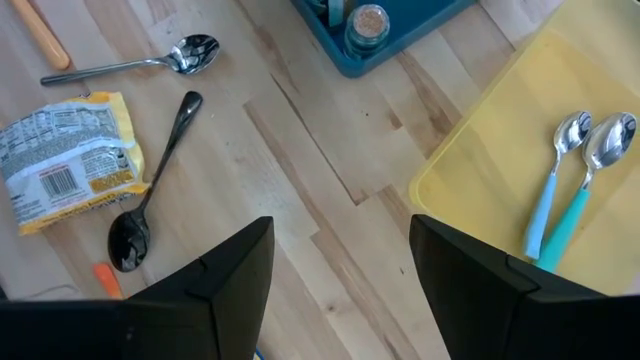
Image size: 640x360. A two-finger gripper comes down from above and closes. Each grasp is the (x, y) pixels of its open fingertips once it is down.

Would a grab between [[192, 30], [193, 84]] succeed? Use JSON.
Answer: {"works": true}

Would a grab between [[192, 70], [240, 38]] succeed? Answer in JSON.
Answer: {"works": false, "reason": "finger_hits_object"}

